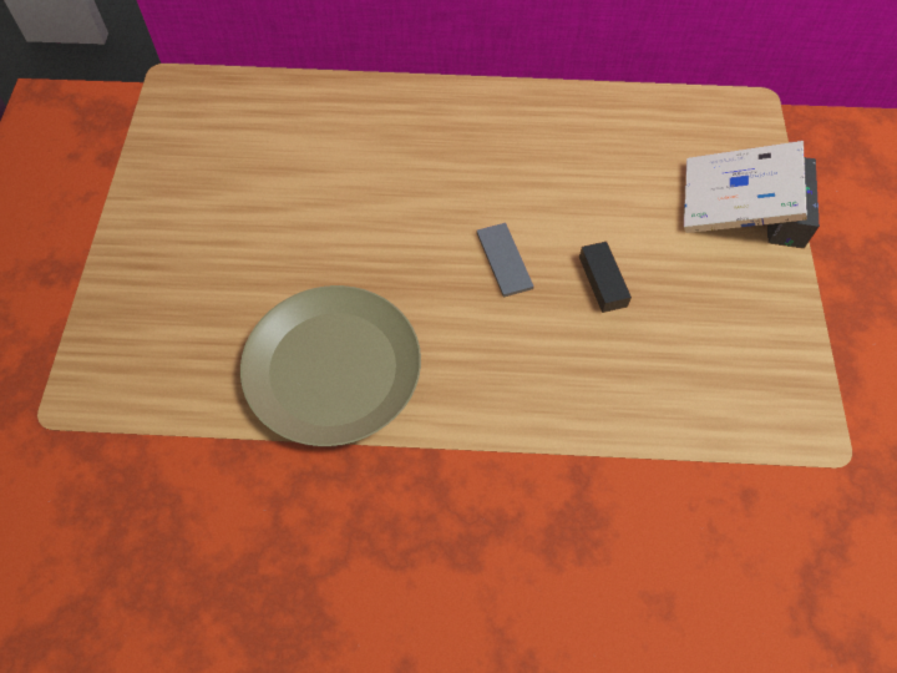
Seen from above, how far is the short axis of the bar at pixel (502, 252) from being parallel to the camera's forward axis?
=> 72 deg
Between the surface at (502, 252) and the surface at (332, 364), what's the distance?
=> 7 inches
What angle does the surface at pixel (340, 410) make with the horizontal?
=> 0 deg
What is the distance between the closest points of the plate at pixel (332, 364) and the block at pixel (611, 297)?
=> 6 inches
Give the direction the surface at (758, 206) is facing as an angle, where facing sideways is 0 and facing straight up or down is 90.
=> 66 deg
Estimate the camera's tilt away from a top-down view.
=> 29 deg
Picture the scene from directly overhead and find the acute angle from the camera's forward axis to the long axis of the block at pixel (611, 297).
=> 16 deg
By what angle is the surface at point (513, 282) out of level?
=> 0 deg
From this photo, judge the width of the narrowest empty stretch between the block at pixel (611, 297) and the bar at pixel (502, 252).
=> 2 inches
